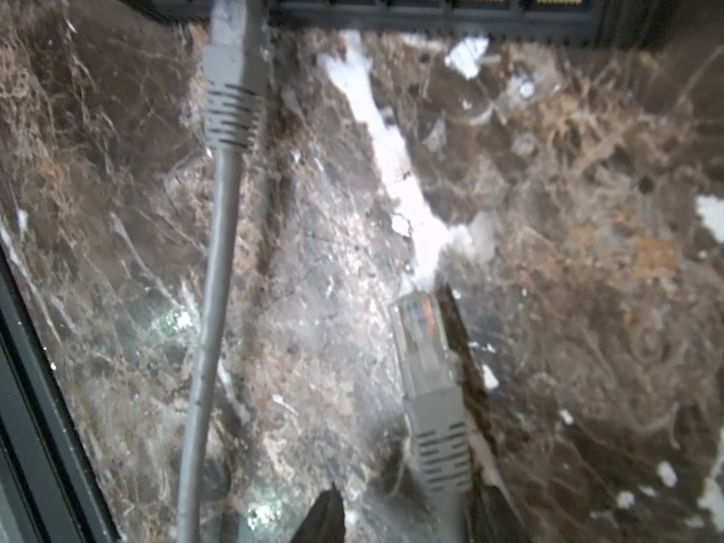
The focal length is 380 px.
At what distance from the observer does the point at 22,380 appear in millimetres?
179

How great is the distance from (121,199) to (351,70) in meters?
0.09

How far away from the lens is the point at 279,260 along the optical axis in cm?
11.6

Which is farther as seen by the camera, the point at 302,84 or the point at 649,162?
the point at 302,84

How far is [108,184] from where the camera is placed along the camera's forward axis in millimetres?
147

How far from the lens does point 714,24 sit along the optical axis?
6.7 centimetres

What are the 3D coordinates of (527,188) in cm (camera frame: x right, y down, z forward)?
(3.8, -1.8, 8.4)

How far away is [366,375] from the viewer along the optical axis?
10.4 cm

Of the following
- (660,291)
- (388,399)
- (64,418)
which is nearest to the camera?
(660,291)

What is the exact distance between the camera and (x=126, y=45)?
0.14 m

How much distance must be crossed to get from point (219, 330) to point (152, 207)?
53mm

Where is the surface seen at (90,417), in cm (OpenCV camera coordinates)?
(-10.4, 5.4, 16.2)

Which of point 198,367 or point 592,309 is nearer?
point 592,309

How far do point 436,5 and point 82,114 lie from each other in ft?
0.43

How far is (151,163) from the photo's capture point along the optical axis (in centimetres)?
13.7

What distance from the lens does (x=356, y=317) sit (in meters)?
0.10

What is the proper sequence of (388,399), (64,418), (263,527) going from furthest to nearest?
(64,418) → (263,527) → (388,399)

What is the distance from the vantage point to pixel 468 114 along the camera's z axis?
89mm

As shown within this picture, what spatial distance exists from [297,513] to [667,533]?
0.10 metres

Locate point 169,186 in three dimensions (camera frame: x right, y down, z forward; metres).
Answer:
(-0.061, -0.025, 0.134)

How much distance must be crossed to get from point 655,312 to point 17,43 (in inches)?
8.92

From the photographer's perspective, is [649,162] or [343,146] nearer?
[649,162]
